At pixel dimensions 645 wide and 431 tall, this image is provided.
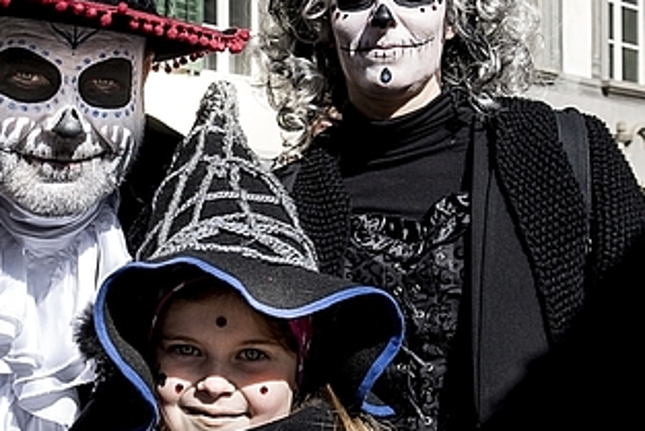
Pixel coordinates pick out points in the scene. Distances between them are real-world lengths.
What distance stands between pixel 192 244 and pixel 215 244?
34 mm

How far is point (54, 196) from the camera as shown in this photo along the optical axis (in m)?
2.19

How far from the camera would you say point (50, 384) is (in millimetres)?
2217

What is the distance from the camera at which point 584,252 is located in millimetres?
2271

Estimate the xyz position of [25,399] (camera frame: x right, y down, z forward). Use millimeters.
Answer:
(-465, 287, 2214)

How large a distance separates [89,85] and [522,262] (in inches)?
29.2

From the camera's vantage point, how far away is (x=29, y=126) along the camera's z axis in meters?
2.18

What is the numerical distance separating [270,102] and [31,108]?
2.48 feet

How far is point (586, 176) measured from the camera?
232cm

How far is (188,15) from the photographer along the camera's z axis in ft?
42.5

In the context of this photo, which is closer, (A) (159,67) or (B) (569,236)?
(B) (569,236)

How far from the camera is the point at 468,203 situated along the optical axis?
7.83ft

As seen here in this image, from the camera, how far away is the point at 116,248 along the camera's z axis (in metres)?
2.29

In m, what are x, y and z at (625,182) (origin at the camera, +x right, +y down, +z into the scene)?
(0.49, -0.05, 2.33)

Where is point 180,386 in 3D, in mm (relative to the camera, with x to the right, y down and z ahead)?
(-212, 254, 2120)

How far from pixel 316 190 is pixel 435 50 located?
33 cm

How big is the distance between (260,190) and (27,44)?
435 mm

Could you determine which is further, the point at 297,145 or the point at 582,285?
the point at 297,145

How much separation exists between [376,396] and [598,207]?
1.53ft

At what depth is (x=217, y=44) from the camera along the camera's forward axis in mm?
2474
